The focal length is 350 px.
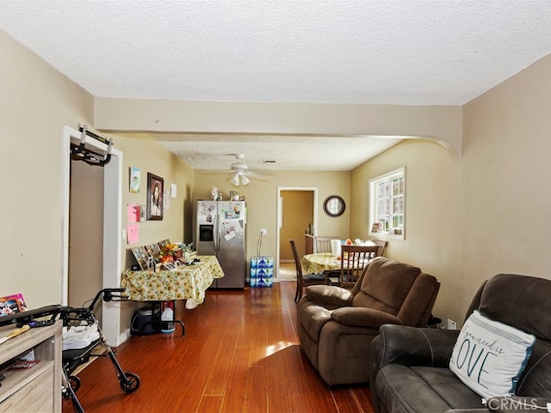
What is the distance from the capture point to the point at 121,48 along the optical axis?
206 centimetres

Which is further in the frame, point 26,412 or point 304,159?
point 304,159

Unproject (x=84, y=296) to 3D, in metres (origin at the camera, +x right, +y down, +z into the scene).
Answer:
(-1.98, 0.93, 3.61)

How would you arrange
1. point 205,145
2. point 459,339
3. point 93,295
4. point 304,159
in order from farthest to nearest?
point 304,159, point 205,145, point 93,295, point 459,339

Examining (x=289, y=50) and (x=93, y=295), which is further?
(x=93, y=295)

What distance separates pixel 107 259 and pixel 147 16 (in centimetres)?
257

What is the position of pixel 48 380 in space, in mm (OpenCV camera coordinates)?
(-1155, 888, 1775)

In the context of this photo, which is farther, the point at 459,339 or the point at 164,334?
the point at 164,334

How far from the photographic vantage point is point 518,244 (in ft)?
7.73

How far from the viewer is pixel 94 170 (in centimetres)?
356

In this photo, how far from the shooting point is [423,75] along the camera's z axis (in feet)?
7.98

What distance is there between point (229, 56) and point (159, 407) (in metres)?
2.39

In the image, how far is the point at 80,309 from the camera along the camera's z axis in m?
2.03

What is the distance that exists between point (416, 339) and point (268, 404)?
1.13 metres

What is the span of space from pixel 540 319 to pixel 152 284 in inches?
126

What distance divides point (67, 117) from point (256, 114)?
1.44 meters

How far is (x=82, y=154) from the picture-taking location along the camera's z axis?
2897 mm

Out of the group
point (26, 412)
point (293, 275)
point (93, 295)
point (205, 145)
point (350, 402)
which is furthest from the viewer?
point (293, 275)

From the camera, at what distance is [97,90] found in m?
2.81

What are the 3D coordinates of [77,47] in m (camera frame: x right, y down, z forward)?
(-1.17, -0.94, 2.05)

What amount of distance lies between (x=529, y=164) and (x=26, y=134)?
314cm

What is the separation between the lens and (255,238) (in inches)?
287

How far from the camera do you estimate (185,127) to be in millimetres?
2995
